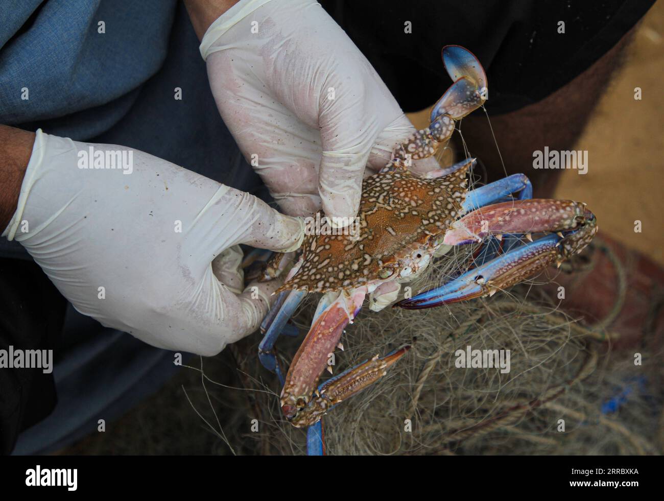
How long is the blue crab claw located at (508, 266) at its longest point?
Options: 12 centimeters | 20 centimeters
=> 12 centimeters
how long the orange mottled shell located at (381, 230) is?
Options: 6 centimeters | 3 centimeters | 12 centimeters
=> 12 centimeters
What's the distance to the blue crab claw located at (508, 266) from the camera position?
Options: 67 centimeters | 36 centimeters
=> 36 centimeters
